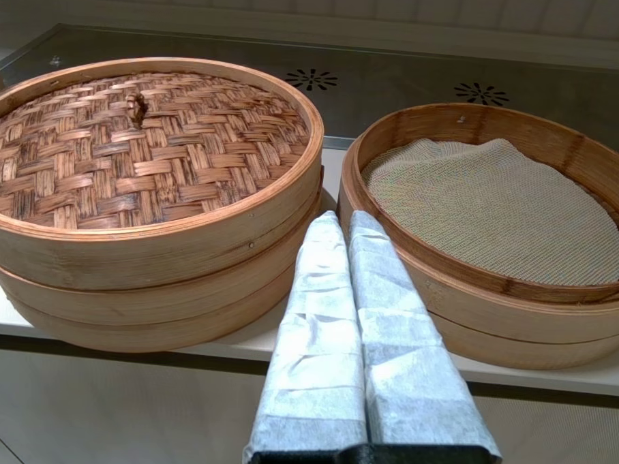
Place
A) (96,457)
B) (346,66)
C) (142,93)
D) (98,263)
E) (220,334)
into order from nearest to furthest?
(98,263), (220,334), (142,93), (96,457), (346,66)

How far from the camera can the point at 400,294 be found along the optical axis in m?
0.093

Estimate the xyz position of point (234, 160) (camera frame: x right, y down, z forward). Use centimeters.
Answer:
(-5.2, -5.0, 30.7)

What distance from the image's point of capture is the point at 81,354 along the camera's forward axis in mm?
343

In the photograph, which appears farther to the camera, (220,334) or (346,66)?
(346,66)

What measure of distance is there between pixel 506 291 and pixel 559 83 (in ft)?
1.873

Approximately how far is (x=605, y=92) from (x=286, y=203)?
0.649 meters

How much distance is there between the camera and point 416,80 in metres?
0.688

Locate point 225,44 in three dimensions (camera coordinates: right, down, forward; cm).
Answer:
(-15.0, -33.5, 78.4)

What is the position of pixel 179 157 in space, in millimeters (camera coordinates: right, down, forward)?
(-90, -51, 303)

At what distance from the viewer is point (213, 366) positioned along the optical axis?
0.340m

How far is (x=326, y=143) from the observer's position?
20.96 inches

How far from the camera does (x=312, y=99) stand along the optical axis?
623 millimetres

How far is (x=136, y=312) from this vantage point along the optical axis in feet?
0.893

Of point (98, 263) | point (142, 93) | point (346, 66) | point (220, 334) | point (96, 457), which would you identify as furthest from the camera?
point (346, 66)

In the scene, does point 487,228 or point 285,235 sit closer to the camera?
point 285,235

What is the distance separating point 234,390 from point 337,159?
0.907 ft

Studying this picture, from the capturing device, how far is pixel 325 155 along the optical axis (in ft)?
1.685

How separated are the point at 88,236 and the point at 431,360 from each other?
0.684 feet

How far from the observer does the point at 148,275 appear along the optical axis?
250mm

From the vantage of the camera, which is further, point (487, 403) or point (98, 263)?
point (487, 403)

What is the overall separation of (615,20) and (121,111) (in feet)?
2.872

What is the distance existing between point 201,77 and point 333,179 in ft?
0.551
